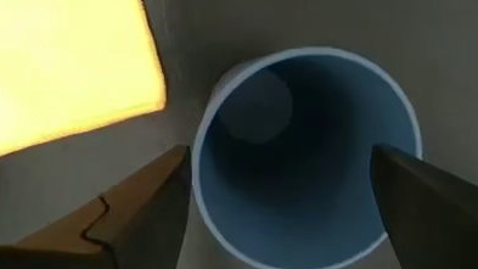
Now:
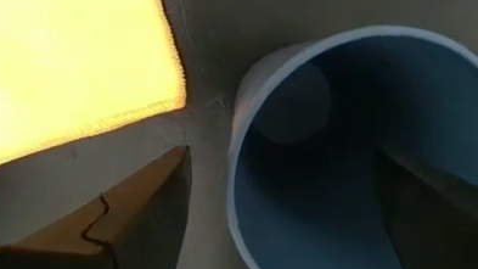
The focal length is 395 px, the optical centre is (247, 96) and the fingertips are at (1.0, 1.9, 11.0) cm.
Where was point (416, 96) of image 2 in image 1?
[354, 106]
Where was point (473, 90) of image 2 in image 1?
[391, 107]
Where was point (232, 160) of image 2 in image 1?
[196, 153]
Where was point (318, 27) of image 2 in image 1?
[279, 41]
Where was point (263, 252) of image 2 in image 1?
[231, 230]
